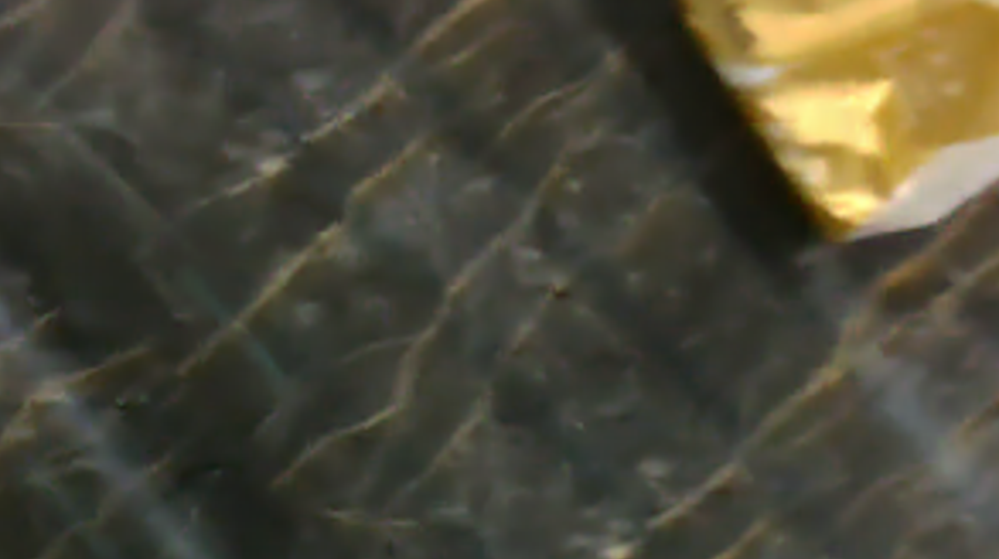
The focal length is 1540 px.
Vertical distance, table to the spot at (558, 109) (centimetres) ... 0.0
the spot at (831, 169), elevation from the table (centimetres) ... 3.0
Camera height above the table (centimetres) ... 44.2
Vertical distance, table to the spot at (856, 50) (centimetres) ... 3.0
